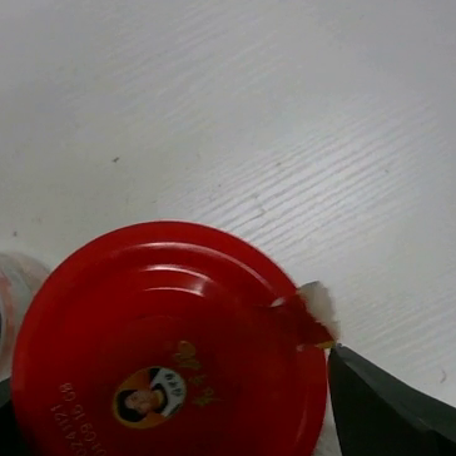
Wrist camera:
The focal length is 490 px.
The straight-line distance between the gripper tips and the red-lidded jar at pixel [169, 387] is 5 cm.
